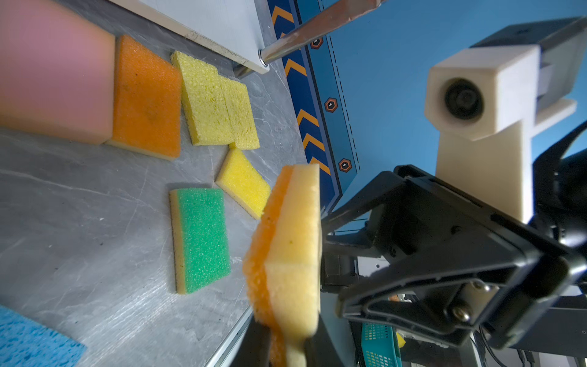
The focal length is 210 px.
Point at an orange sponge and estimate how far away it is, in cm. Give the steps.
Pixel: (146, 95)
Opposite edges: (142, 152), (153, 52)
Apparent span = sqrt((153 - 142)**2 + (152 - 52)**2) = 101 px
True span ~ 11.6 cm
Depth = focal length * true span / apparent span = 210 * 11.6 / 101 = 24.1 cm
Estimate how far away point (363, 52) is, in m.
0.62
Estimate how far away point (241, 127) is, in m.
0.38
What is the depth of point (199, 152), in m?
0.31
